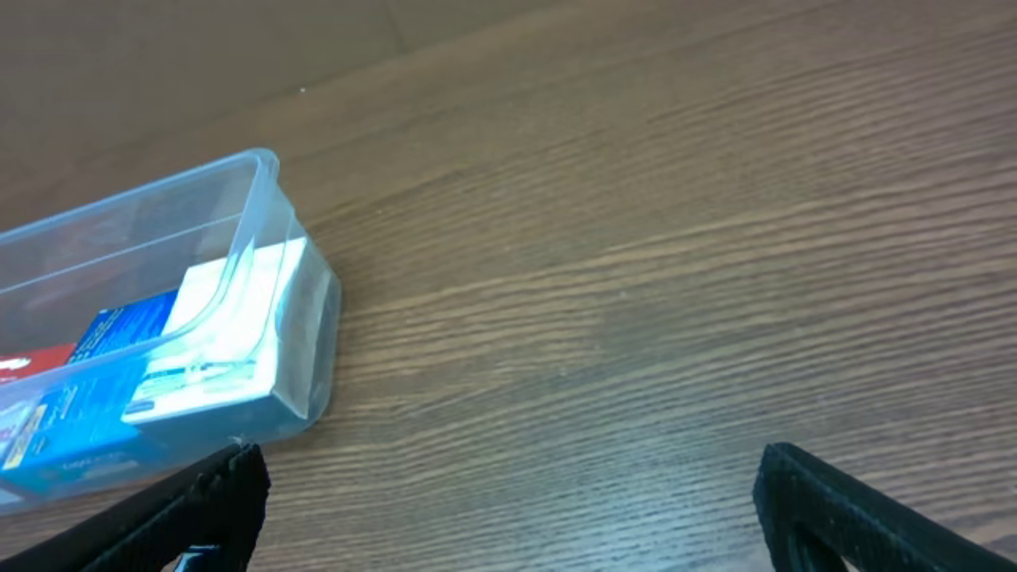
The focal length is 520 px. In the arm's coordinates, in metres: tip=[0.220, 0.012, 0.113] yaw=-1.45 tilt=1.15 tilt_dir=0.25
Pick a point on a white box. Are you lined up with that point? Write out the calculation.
White box: pixel (223, 343)
Going straight down, the gripper lands: below the picture
Gap right in the picture ≈ -0.174 m
Gap up in the picture ≈ 0.111 m
Picture right, in the arm's axes = (cos(yaw), sin(yaw)) = (cos(-1.45), sin(-1.45)) = (0.121, -0.993)
Picture up, in the arm's axes = (-sin(yaw), cos(yaw)) = (0.993, 0.121)
Move = gap right * picture right + gap up * picture up = -0.174 * (0.121, -0.993) + 0.111 * (0.993, 0.121) = (0.089, 0.186) m
Target = tip + move = (0.220, 0.012) + (0.089, 0.186) = (0.309, 0.198) m
Distance to move = sqrt(0.089^2 + 0.186^2) = 0.206 m
Lined up (within 0.02 m)? 0.206 >= 0.02, so no
